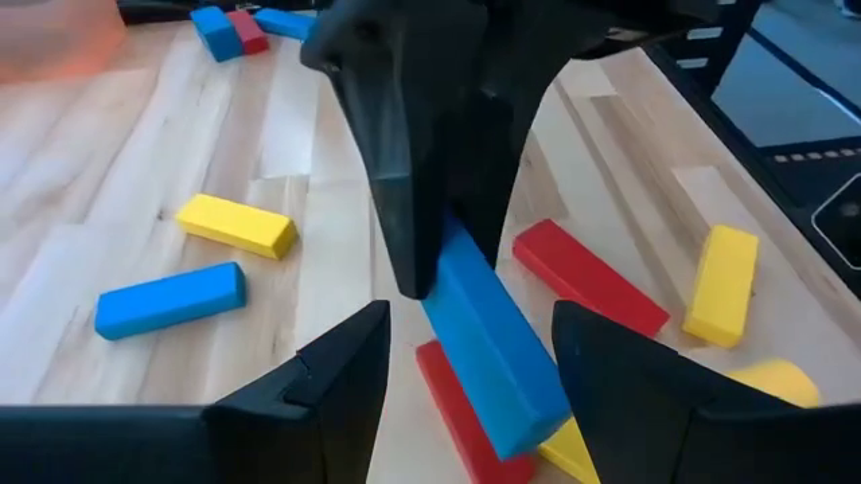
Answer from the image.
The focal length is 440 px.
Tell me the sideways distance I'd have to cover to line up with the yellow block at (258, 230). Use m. left: 0.120
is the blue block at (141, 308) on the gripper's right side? No
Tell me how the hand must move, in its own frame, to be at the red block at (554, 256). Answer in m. right: 0.059, then down: 0.036, then forward: 0.138
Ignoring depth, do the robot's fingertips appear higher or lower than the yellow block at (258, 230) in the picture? Lower
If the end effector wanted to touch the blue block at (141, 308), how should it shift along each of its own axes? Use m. left: 0.170, then down: 0.057, then forward: 0.113
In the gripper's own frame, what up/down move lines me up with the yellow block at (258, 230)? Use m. down: 0.027
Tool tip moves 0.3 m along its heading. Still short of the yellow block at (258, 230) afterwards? No
